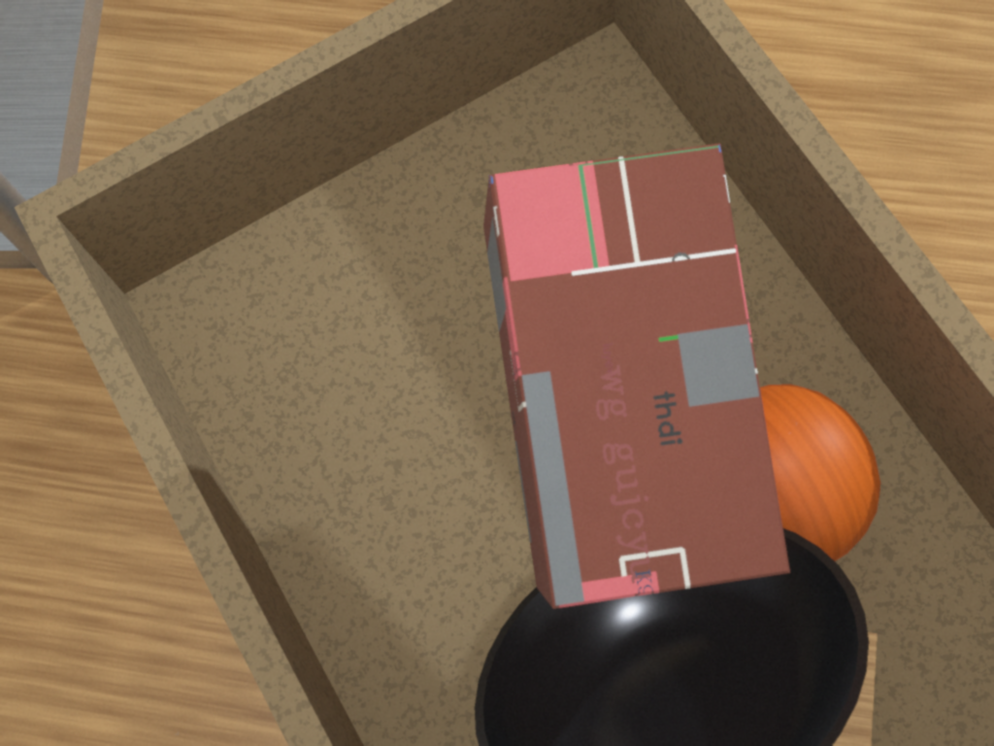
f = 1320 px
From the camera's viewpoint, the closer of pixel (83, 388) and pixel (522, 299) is pixel (522, 299).
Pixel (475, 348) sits 20.5 inches from the camera.
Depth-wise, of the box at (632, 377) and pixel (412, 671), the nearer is the box at (632, 377).
